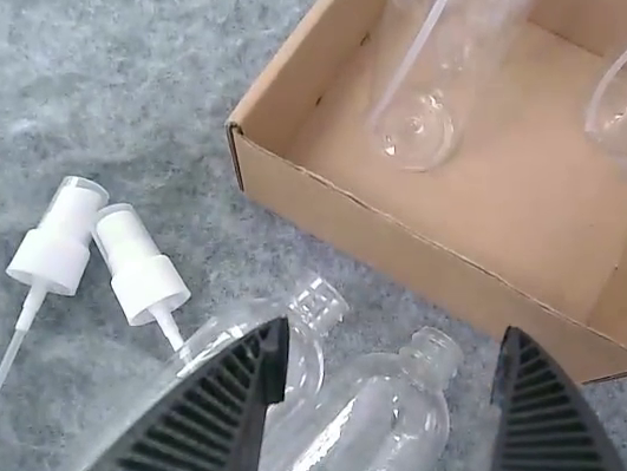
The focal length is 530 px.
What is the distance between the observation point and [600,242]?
21.6 centimetres

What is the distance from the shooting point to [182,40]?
0.839ft

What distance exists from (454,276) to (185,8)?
0.188 meters

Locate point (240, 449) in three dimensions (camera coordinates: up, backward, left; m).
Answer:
(-0.039, -0.097, 0.013)

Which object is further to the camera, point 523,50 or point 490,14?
point 523,50

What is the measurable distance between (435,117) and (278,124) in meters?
0.081

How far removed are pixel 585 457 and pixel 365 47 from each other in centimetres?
20.7

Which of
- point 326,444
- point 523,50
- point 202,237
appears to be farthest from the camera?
point 523,50

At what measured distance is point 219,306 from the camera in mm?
202

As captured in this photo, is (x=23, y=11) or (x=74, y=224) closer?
(x=74, y=224)

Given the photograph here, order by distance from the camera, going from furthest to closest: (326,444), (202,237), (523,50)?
(523,50), (202,237), (326,444)

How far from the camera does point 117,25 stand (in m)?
0.258

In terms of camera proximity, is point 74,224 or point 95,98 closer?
point 74,224

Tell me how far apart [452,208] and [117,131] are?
0.477ft

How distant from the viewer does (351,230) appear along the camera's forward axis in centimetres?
18.5

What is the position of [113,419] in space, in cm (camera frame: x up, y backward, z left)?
(-6.3, -18.5, 6.8)

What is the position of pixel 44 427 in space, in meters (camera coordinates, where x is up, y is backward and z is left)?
(-0.065, -0.184, 0.091)

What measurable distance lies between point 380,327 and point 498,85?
0.132 meters

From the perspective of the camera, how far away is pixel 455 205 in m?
0.222

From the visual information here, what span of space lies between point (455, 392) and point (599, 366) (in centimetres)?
5.0

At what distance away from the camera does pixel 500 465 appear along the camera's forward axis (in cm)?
8.5

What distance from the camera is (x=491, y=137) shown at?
23.7 cm

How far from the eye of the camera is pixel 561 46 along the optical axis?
0.255 meters
